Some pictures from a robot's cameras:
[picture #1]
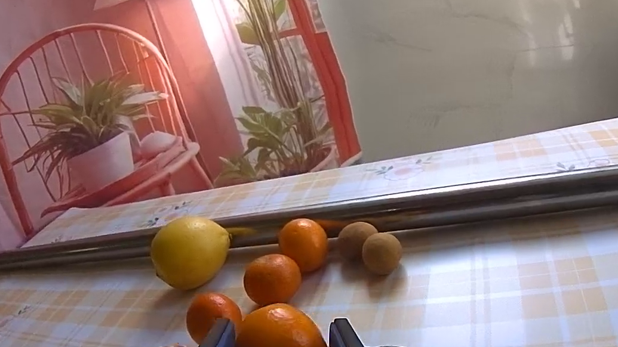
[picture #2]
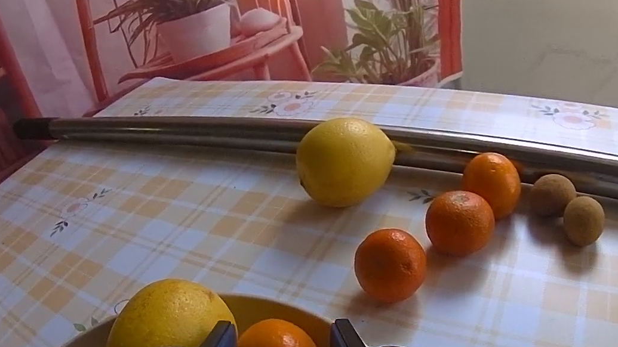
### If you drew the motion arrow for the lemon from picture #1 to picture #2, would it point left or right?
right

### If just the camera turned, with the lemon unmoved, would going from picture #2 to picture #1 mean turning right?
yes

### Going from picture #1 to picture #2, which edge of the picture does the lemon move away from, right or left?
left

